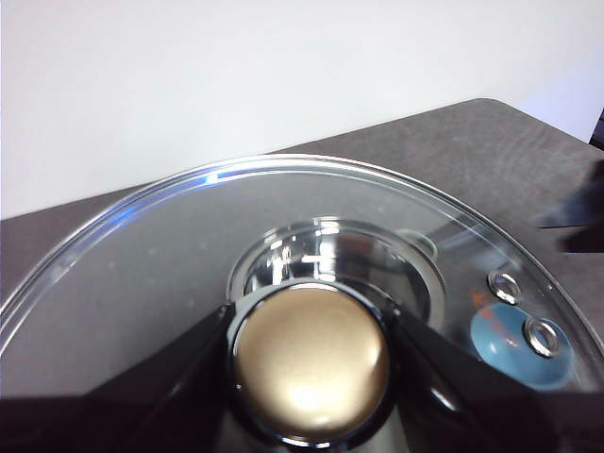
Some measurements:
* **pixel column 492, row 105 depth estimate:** 44.4 inches
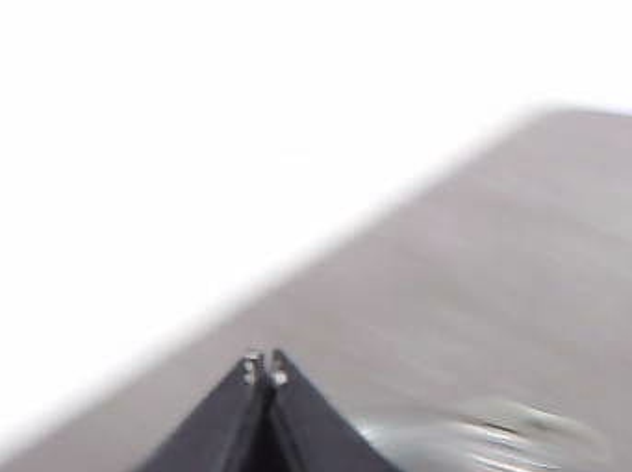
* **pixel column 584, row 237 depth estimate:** 35.7 inches
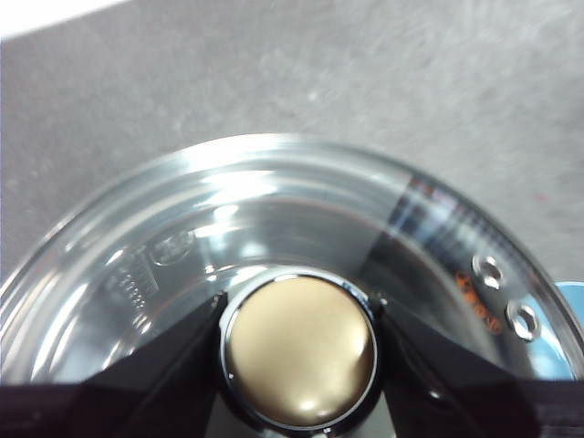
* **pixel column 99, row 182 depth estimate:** 15.1 inches
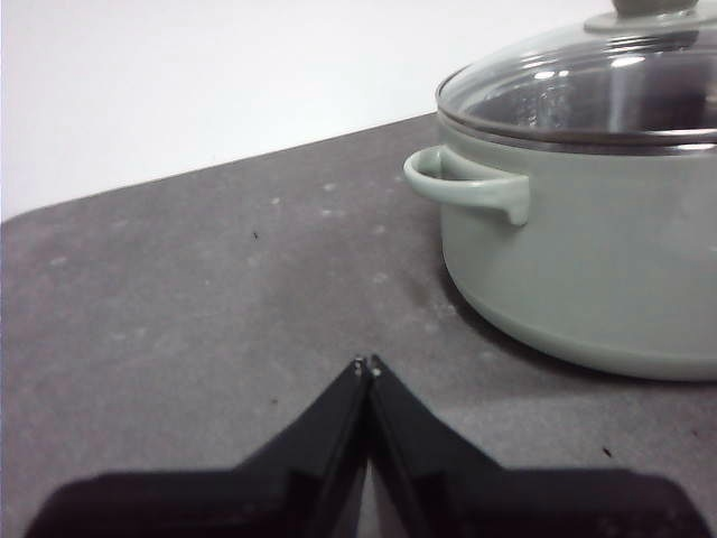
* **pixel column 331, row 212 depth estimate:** 21.0 inches
